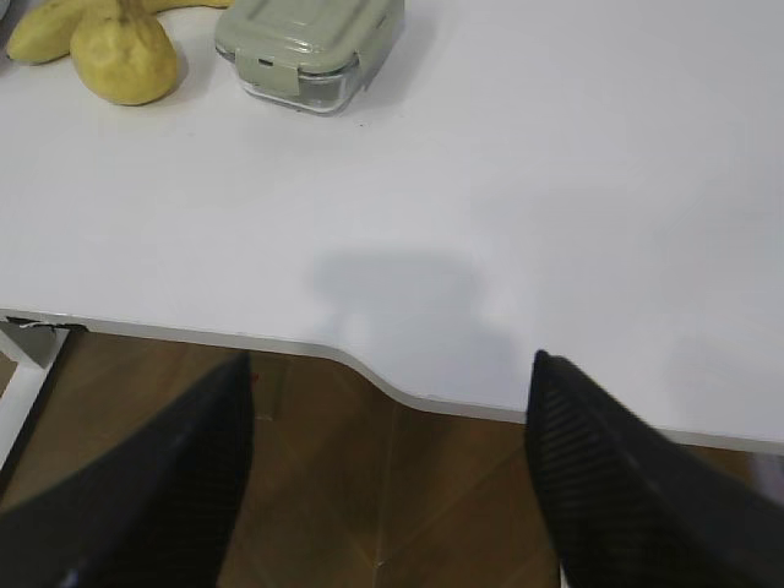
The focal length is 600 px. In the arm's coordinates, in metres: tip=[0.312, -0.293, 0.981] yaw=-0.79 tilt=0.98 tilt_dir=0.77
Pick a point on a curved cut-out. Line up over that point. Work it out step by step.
Curved cut-out: pixel (381, 374)
Going straight down, the gripper lands at: (375, 541)
Gap right in the image ≈ 0.004 m
Gap up in the image ≈ 0.083 m
Image right, in the arm's axes = (cos(yaw), sin(yaw)) = (cos(-0.79), sin(-0.79)) = (0.704, -0.710)
Image up, in the arm's axes = (-sin(yaw), cos(yaw)) = (0.710, 0.704)
Move = gap right · image right + gap up · image up = 0.004 · (0.704, -0.710) + 0.083 · (0.710, 0.704) = (0.062, 0.056) m
New position = tip + move = (0.312, -0.293) + (0.062, 0.056) = (0.374, -0.237) m
Distance to move = √(0.062² + 0.056²) = 0.084 m
Lined up before moving (within 0.02 m)? 0.084 ≥ 0.02, so no
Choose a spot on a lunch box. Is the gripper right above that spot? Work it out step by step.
Lunch box: pixel (309, 47)
Going straight down, the gripper lands at: (375, 541)
Gap right in the image ≈ -0.043 m
Gap up in the image ≈ 0.289 m
Image right, in the arm's axes = (cos(yaw), sin(yaw)) = (cos(-0.79), sin(-0.79)) = (0.704, -0.710)
Image up, in the arm's axes = (-sin(yaw), cos(yaw)) = (0.710, 0.704)
Move = gap right · image right + gap up · image up = -0.043 · (0.704, -0.710) + 0.289 · (0.710, 0.704) = (0.175, 0.234) m
New position = tip + move = (0.312, -0.293) + (0.175, 0.234) = (0.487, -0.059) m
Distance to move = √(0.175² + 0.234²) = 0.292 m
Lined up (within 0.02 m)? 0.292 ≥ 0.02, so no
